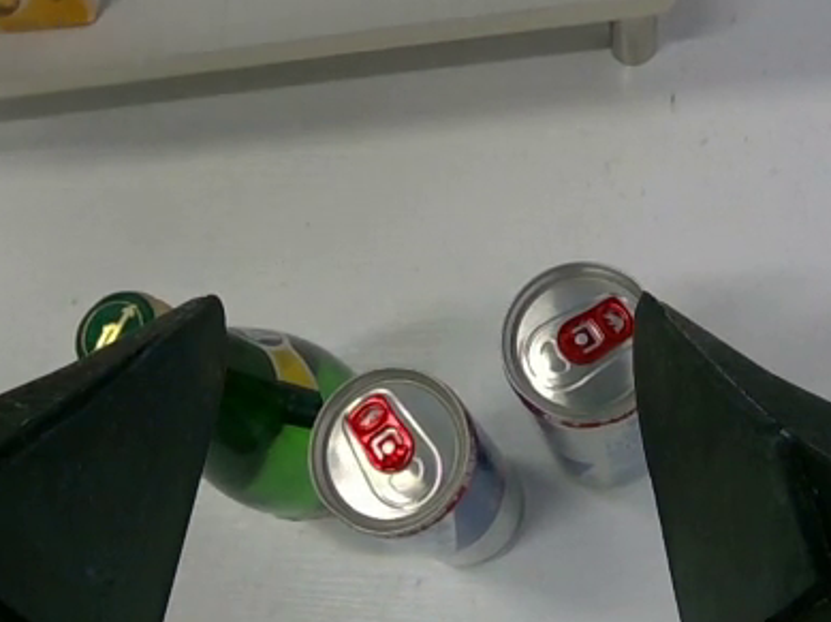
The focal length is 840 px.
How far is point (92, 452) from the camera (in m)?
0.10
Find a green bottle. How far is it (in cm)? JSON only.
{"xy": [283, 377], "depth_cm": 29.4}
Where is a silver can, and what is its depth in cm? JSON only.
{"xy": [406, 469], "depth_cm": 25.7}
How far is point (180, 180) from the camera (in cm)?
48.5
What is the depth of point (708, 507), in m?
0.10
